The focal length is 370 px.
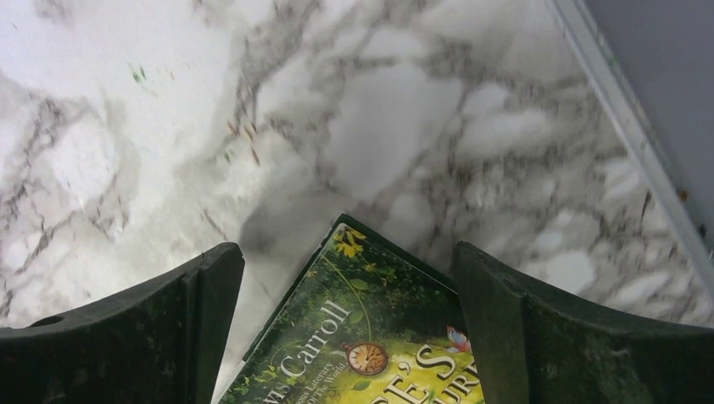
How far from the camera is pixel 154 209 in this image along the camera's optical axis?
0.155 m

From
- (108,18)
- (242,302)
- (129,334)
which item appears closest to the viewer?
(129,334)

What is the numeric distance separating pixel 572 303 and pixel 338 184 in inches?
3.57

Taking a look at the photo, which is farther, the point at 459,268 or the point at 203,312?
the point at 459,268

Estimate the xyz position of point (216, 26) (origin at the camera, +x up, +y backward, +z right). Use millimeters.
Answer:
(65, -132, -52)

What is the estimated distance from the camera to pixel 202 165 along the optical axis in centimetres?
14.8

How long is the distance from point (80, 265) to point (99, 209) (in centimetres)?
3.1

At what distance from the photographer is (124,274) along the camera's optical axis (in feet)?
0.543

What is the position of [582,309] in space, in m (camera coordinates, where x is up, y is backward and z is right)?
(-0.023, -0.078, 0.048)

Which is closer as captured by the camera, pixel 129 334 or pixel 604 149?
pixel 129 334

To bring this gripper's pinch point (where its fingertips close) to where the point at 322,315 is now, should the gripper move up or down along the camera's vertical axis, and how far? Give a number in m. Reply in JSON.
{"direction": "down", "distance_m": 0.022}

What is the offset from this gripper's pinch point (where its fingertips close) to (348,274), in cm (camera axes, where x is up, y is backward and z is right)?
(-0.6, 2.0, 0.1)

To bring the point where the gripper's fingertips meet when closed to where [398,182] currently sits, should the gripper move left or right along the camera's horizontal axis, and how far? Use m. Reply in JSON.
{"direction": "right", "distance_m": 0.021}

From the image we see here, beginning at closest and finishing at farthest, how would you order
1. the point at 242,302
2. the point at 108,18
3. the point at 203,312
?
the point at 203,312 < the point at 108,18 < the point at 242,302

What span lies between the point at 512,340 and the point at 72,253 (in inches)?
7.26

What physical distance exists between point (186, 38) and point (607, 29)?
5.93 inches

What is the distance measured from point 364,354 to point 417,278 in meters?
0.038

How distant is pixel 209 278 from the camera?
0.117m

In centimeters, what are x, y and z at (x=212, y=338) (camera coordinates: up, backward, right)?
(-4.4, -11.9, -4.8)

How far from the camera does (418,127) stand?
5.43 inches

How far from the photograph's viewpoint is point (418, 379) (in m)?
0.142

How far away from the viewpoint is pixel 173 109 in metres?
0.142

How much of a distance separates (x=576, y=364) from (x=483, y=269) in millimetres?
49

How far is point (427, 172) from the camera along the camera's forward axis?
143 mm

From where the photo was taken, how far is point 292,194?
0.489 feet

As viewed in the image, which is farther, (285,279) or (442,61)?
(285,279)

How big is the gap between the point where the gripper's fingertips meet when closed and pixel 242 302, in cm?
5.6
